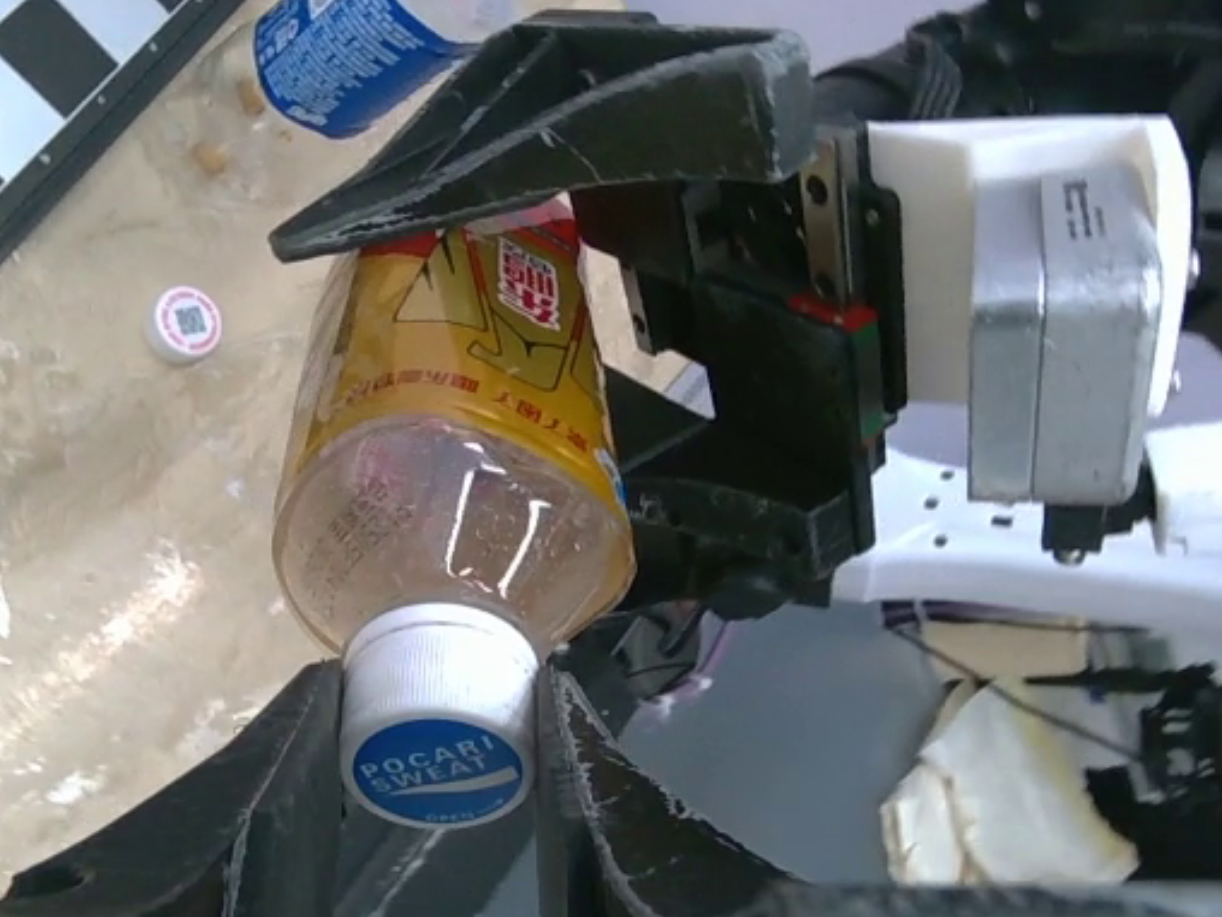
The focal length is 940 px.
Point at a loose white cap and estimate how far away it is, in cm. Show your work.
Location: (186, 323)
Edges: (184, 287), (184, 362)
Size in pixels = 362 - 287 = 75 px
Actual size: about 3.1 cm
Distance = focal length * actual size / size in pixels = 940 * 3.1 / 75 = 38.9 cm
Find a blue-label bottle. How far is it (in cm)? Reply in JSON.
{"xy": [366, 22], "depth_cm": 30.6}
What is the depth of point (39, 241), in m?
0.35
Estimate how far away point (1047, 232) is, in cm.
13.2
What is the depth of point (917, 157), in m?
0.16
